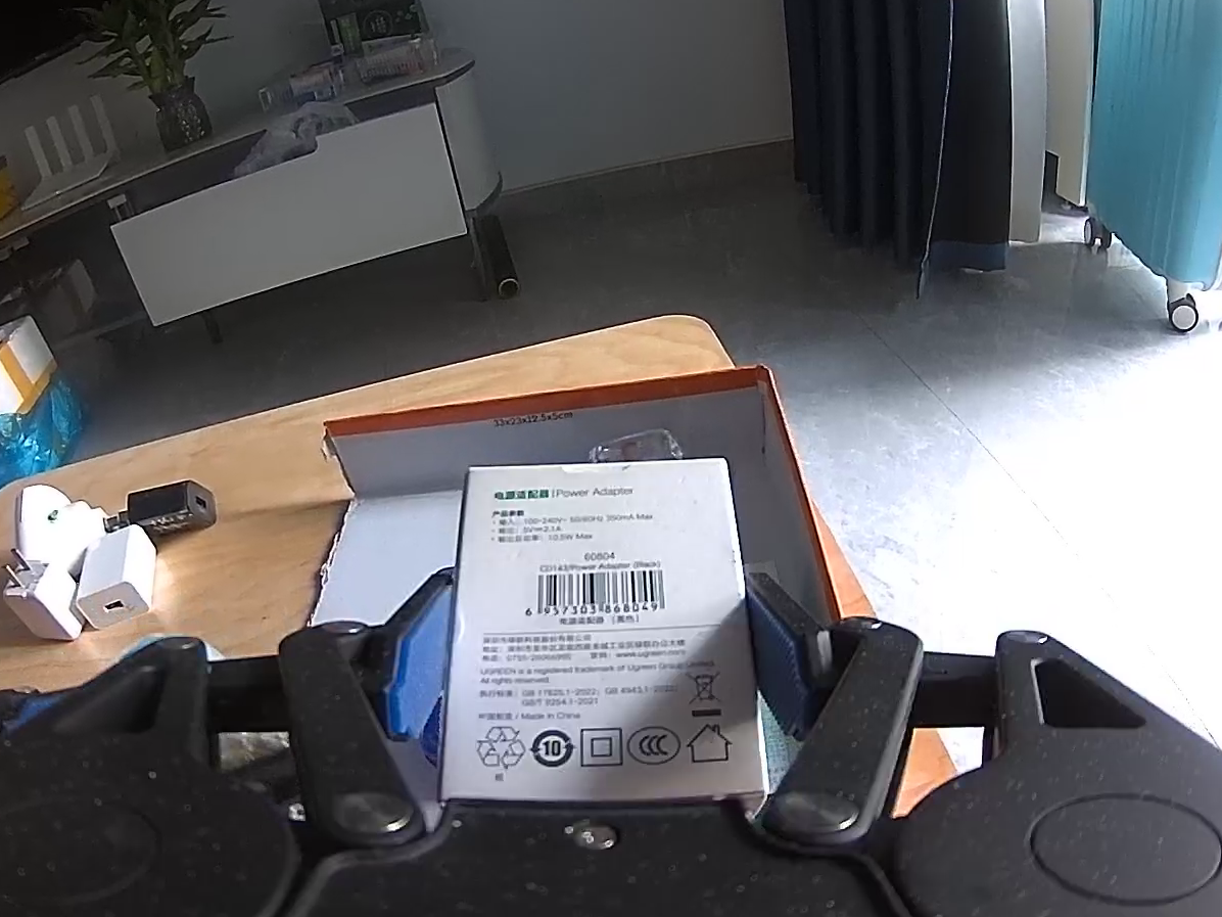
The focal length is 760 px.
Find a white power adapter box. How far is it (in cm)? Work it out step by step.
Location: (603, 658)
Edges: (453, 637), (747, 627)
Size in the image = sqrt((747 - 453)^2 + (637 - 627)^2) = 294 px
Actual size: about 4.6 cm
Depth = focal length * actual size / size in the image = 760 * 4.6 / 294 = 11.9 cm
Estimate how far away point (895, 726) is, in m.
0.067
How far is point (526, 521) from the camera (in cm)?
13.0
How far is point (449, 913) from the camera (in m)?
0.045
